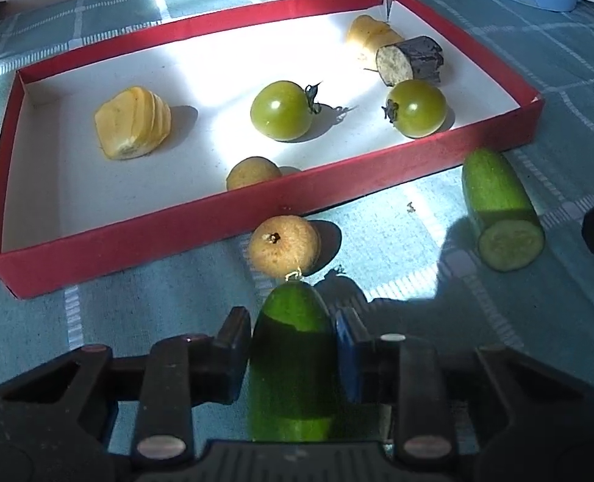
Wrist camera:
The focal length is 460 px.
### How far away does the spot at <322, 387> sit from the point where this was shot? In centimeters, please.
Somewhere near 12.6cm.

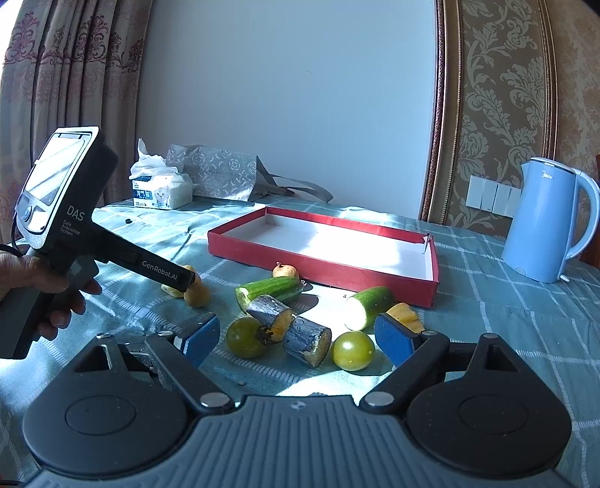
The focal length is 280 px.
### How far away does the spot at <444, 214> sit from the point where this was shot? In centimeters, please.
Somewhere near 70.8cm.

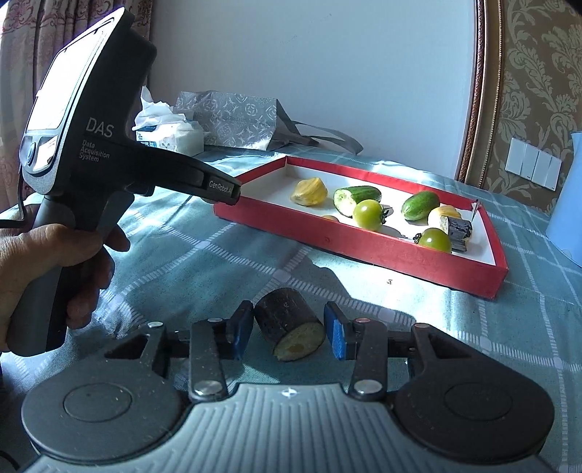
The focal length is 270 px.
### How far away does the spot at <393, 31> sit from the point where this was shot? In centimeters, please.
Somewhere near 53.7cm.

